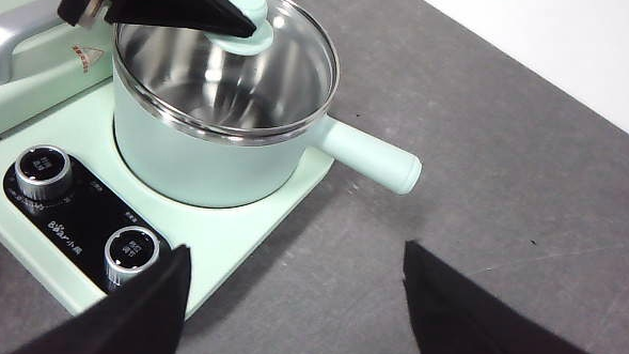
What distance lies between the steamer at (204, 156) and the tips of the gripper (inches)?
7.7in.

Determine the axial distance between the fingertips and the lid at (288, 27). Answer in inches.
11.0in.

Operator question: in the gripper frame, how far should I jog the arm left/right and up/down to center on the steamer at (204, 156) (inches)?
Left by 2.4in, down by 1.9in.

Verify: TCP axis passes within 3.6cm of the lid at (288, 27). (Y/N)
Y.

